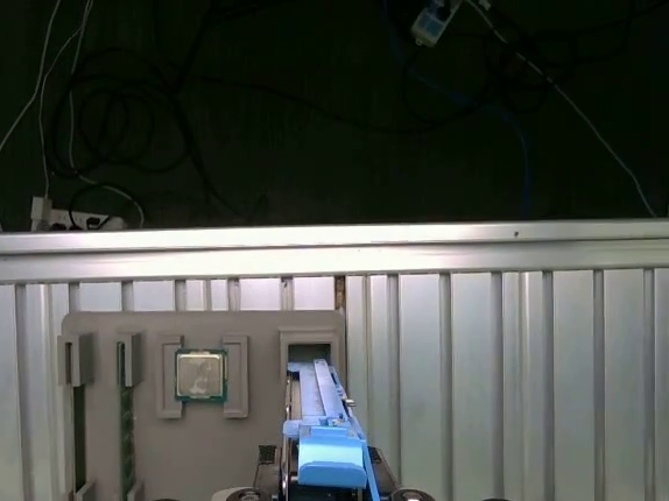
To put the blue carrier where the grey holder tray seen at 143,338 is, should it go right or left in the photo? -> left
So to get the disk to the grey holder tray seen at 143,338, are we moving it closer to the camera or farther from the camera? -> farther
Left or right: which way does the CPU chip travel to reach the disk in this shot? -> right
